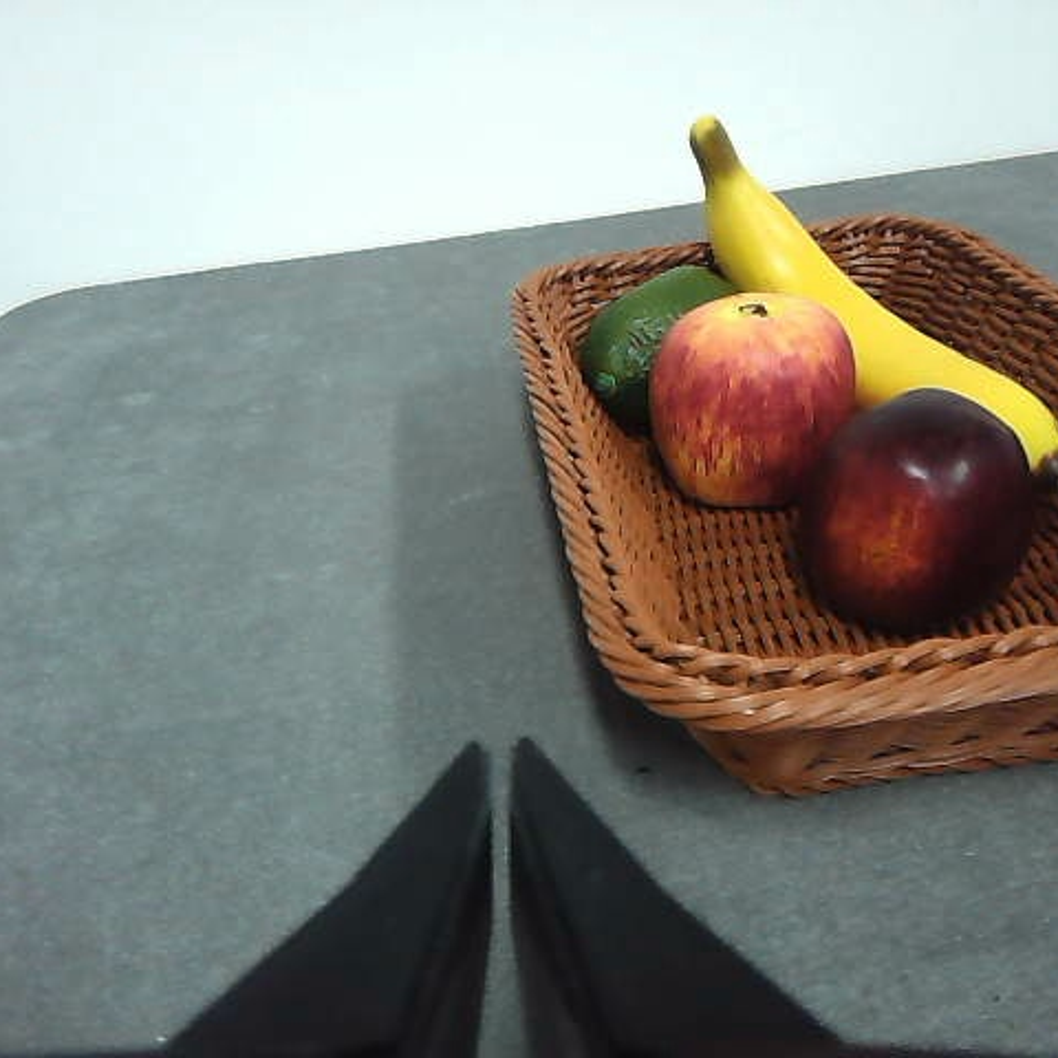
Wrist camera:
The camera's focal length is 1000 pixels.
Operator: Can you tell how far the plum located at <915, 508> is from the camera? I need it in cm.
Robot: 26.5
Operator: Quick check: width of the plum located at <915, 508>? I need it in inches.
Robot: 2.3
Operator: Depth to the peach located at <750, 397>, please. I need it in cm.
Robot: 32.1
